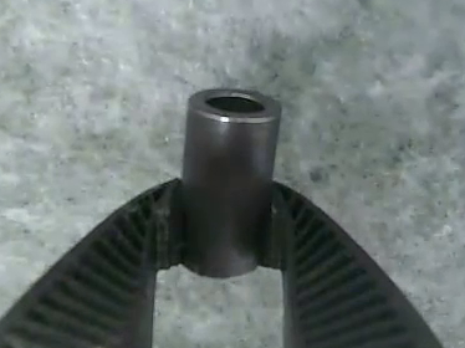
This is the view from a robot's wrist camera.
Please estimate the real-world length of the dark cylindrical metal sleeve, taking its longest visible dimension. Use centimeters. Roughly is fine.
Answer: Roughly 4 centimetres.
How far is the dark cylindrical metal sleeve from where the picture was taken? Use centimeters. Roughly is fine.
Answer: Roughly 11 centimetres.
How wide is the dark cylindrical metal sleeve from the gripper's point of view? Use centimeters. Roughly is fine.
Answer: Roughly 2 centimetres.
